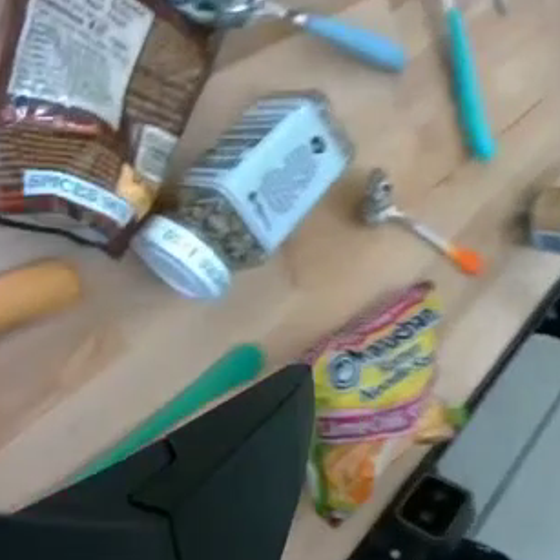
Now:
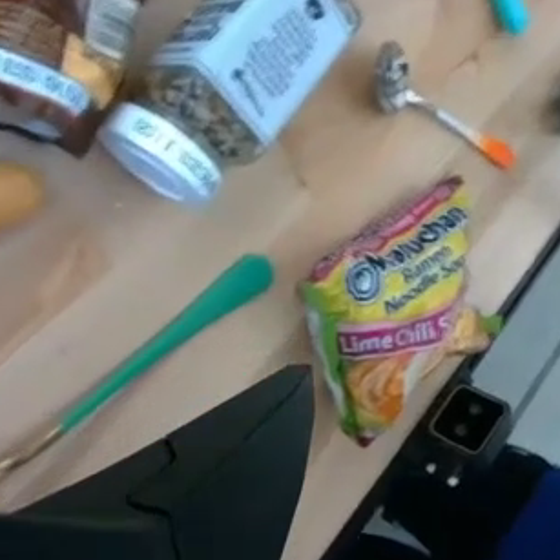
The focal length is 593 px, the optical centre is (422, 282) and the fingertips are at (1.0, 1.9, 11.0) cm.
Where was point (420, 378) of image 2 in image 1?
[389, 463]
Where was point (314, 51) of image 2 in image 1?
[316, 178]
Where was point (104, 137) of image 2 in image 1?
[138, 243]
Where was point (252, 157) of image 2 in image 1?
[257, 262]
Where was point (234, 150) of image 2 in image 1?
[243, 256]
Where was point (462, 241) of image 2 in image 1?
[432, 339]
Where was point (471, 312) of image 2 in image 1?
[439, 403]
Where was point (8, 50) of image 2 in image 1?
[78, 176]
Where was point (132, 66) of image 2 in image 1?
[165, 186]
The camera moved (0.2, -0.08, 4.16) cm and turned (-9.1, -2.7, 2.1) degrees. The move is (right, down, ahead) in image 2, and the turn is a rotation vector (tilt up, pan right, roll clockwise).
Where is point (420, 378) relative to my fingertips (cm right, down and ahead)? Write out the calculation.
Match in image 1: (389, 463)
Lens distortion: small, but the parallax is too slight for a reliable depth
Depth ≈ 32.1 cm
Right of the camera = (x − centre x) × depth / focal length = (420 − 422) × 32.1 / 593 = -0.1 cm
Down from the camera = (y − centre y) × depth / focal length = (378 − 282) × 32.1 / 593 = 5.2 cm
Offset = (right, down, depth) − fingertips = (-0.1, 5.2, 32.1) − (1.0, 1.9, 11.0) = (-1.1, 3.3, 21.1) cm
Between the fingers? no
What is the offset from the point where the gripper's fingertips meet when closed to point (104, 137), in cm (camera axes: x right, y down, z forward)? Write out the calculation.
Match in image 1: (138, 243)
Lens distortion: small
Without the rotation = (138, 243) rotated by (9.1, 2.7, -2.1) degrees = (163, 159)
Disparity in x = 163 − 104 = 59 px
Pixels from centre = 163 − 422 = -259 px
Depth = (focal length × move right − pixels from centre × move ahead) / disparity = (593 × 0.2 − (-259) × 4.16) / 59 = (118.6 − (-1077.44)) / 59 = 1196.04 / 59 = 20.3 cm
Right of the camera = (x − centre x) × depth / focal length = (104 − 422) × 20.3 / 593 = -10.9 cm
Down from the camera = (y − centre y) × depth / focal length = (137 − 282) × 20.3 / 593 = -5.0 cm
Offset = (right, down, depth) − fingertips = (-10.9, -5.0, 20.3) − (1.0, 1.9, 11.0) = (-11.9, -6.9, 9.3) cm
Between the fingers? no
